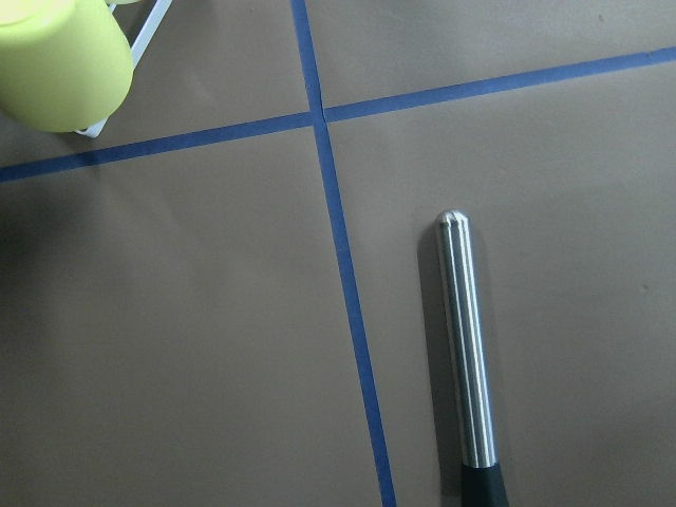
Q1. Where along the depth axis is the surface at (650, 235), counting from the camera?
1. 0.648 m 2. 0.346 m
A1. 2

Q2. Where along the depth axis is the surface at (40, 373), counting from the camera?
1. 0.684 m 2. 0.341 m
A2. 2

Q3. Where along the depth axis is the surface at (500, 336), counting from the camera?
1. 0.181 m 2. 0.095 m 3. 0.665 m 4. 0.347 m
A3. 4

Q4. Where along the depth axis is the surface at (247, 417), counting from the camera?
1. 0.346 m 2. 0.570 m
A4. 1

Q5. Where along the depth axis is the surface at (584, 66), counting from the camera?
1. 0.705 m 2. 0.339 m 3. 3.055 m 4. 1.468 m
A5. 2

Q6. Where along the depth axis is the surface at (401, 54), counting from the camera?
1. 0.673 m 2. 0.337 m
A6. 2

